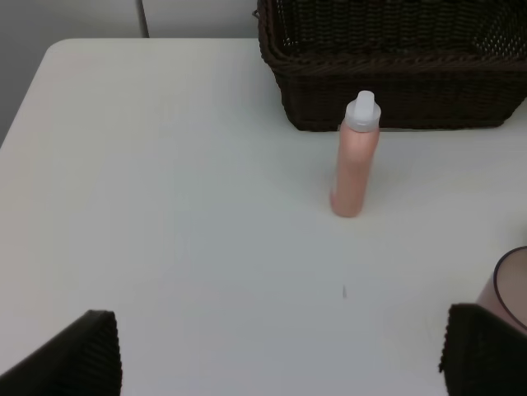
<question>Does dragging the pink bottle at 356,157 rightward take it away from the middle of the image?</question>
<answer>yes</answer>
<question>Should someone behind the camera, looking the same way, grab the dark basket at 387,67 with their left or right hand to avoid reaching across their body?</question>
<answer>right</answer>
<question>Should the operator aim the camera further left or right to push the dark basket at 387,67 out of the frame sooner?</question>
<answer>left</answer>
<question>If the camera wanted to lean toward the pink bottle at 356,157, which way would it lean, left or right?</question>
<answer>right</answer>
